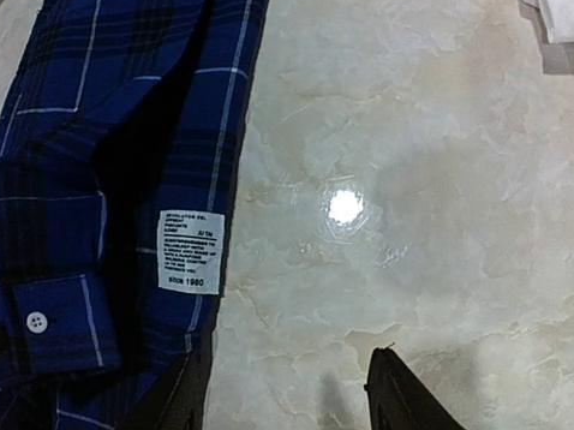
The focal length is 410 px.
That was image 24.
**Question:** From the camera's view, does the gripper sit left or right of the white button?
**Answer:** Right

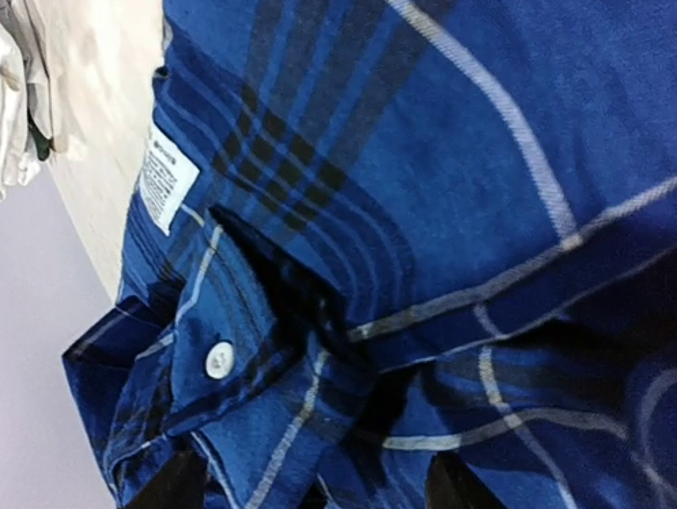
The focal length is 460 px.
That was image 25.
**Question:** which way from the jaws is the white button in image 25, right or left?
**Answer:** Left

